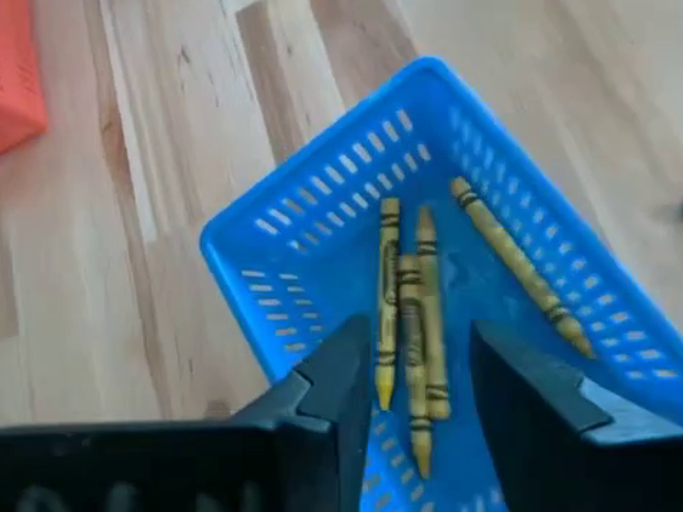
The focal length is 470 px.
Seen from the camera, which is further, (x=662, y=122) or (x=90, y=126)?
(x=90, y=126)

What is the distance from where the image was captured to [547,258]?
0.550 feet

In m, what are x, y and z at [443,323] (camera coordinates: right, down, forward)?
(0.044, 0.029, 0.195)

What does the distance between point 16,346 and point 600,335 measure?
1.021 ft

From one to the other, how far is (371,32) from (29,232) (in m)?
0.238

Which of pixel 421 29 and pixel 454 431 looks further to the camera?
pixel 421 29

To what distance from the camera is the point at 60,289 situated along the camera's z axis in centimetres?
28.4

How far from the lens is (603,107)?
0.627 feet

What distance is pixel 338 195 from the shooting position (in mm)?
199

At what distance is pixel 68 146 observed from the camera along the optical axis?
0.997 ft

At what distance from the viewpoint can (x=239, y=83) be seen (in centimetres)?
26.5

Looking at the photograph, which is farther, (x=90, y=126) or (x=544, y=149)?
(x=90, y=126)

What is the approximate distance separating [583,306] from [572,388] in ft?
0.359

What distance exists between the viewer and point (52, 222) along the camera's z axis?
29.6cm

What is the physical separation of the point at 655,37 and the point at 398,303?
16.2 cm

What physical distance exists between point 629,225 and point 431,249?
0.268ft

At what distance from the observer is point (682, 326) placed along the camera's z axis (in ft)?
0.545

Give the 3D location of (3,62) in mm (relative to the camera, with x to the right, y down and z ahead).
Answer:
(-197, -114, 291)

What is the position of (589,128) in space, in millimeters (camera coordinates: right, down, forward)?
(108, -56, 192)

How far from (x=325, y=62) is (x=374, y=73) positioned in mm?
29

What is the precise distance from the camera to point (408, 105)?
0.173 metres

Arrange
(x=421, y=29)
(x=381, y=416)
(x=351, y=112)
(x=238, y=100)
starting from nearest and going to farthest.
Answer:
(x=351, y=112), (x=381, y=416), (x=421, y=29), (x=238, y=100)

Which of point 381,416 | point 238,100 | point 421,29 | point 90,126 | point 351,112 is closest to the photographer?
point 351,112
